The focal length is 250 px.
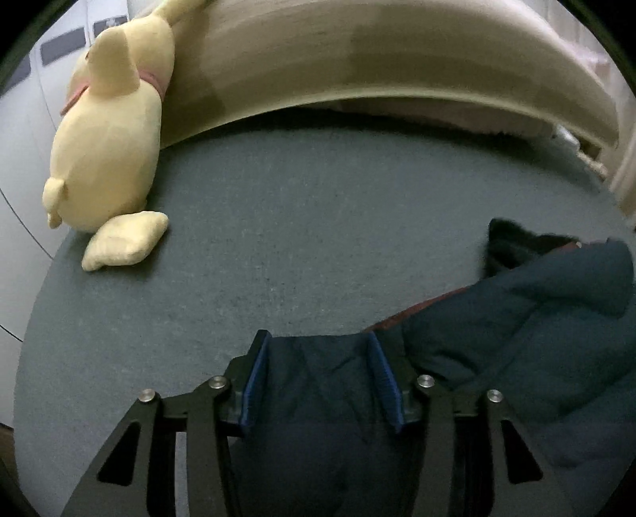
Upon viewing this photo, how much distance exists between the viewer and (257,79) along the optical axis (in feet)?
0.803

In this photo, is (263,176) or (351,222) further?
(263,176)

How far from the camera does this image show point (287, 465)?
72 mm

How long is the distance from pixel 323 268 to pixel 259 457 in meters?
0.125

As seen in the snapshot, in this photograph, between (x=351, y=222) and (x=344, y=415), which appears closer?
(x=344, y=415)

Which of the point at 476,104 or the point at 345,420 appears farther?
the point at 476,104

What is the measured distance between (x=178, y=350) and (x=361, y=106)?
386 mm

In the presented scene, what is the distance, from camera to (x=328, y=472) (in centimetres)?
6.9

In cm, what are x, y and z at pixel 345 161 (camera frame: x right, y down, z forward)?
(3.1, -12.0, 25.3)

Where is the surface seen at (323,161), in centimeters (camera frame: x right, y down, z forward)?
(0.7, -12.0, 25.3)

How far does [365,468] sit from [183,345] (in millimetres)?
128

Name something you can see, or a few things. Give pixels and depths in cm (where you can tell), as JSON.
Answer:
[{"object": "pale yellow plush toy", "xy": [107, 139]}, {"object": "beige curved headboard", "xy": [358, 60]}, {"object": "grey-blue felt-like bed cover", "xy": [318, 239], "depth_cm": 18.4}]

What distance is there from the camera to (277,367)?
0.111 meters

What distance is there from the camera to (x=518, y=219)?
204mm

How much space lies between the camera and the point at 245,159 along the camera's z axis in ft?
0.860

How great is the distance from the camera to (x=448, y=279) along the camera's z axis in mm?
164

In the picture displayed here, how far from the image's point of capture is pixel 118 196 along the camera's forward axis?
0.157 m

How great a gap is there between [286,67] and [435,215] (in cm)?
26.2
